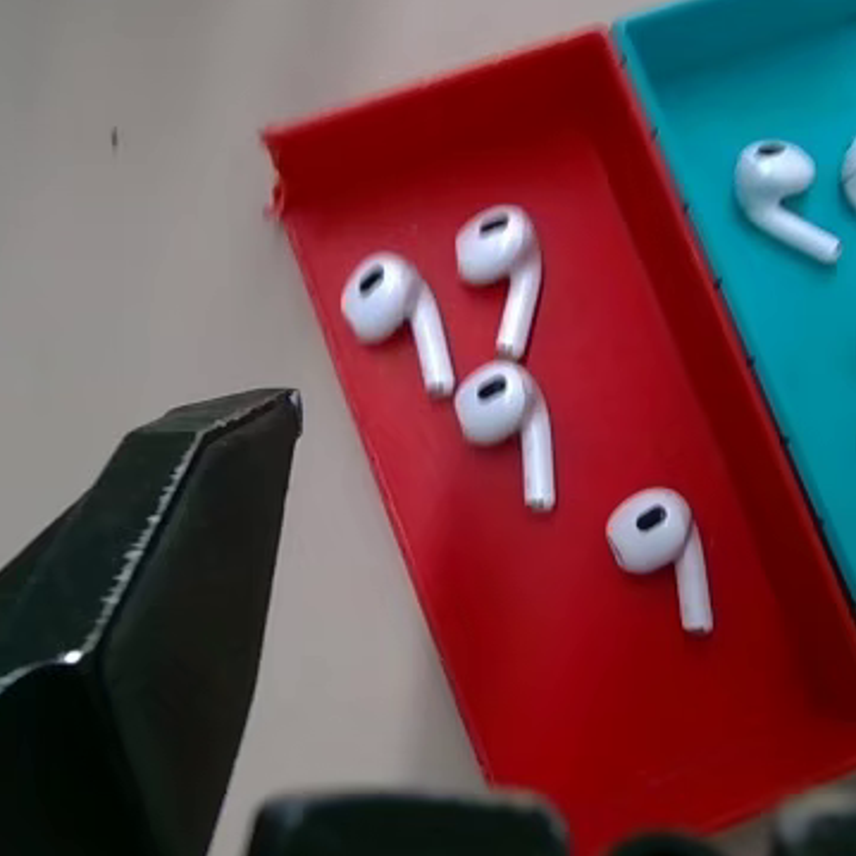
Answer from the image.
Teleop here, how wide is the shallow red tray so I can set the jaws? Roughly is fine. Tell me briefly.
8cm or so.
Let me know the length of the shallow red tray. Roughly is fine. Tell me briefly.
15cm or so.
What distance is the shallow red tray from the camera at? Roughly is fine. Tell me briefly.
19cm.
